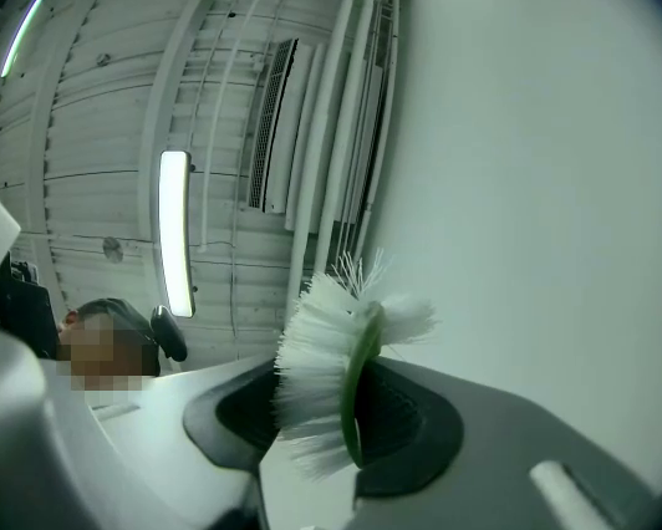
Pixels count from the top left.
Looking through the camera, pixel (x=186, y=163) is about 34.7 inches away.
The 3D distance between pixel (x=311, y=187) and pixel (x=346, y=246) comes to 20.4 inches.
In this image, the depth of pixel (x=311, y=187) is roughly 43.7 inches.
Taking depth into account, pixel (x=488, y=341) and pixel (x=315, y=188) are 47.1 inches apart.
